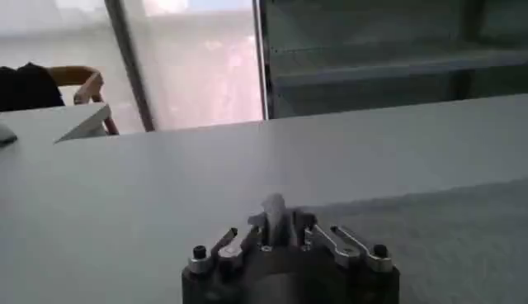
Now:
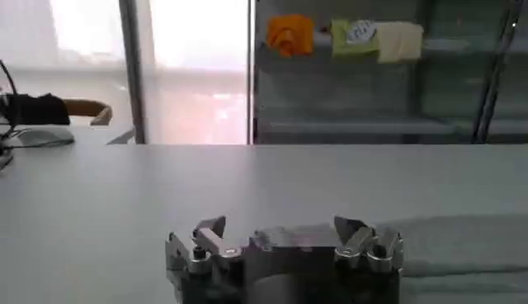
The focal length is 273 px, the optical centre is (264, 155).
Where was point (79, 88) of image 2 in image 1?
[64, 53]
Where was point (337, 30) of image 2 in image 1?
out of view
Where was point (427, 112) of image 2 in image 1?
[490, 35]
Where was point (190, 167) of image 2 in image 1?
[166, 179]
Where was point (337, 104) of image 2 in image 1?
[368, 37]
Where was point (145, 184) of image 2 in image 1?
[83, 232]
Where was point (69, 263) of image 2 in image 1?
out of view
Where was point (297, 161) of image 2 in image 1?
[337, 149]
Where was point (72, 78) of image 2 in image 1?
[53, 42]
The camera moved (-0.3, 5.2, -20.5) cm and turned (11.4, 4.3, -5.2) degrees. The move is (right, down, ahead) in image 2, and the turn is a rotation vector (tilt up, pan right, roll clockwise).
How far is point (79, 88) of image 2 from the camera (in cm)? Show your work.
Match in image 1: (64, 53)
Lens distortion: small
With the camera's turn undone = (64, 53) rotated by (-11.4, -4.3, 5.2) degrees = (52, 89)
Parallax in x = 52 - 79 = -27 px
Pixels from centre = 52 - 264 = -212 px
Depth = (focal length * move right - pixels from centre * move ahead) / parallax = (273 * (-0.3) - (-212) * (-20.5)) / (-27) = (-81.9 - 4346) / (-27) = -4427.9 / (-27) = 164.0 cm
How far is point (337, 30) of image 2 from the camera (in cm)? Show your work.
Match in image 1: out of view, so can't triangulate
Estimated depth: about 108.3 cm
